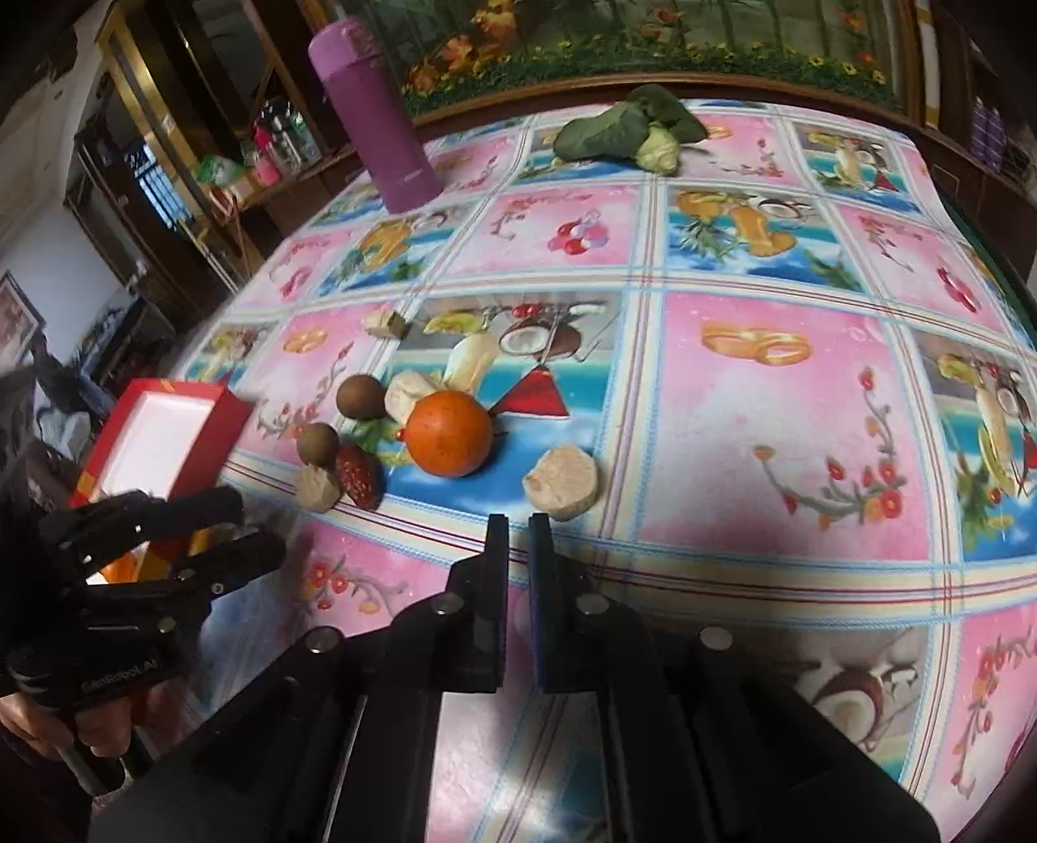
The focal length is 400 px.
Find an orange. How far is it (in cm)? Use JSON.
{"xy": [448, 434], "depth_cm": 14.0}
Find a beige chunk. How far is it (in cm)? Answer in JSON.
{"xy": [559, 484], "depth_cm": 13.1}
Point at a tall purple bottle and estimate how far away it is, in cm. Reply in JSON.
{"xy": [397, 185], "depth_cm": 33.5}
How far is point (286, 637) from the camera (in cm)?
13.7
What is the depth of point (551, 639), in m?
0.073
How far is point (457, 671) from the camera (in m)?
0.065
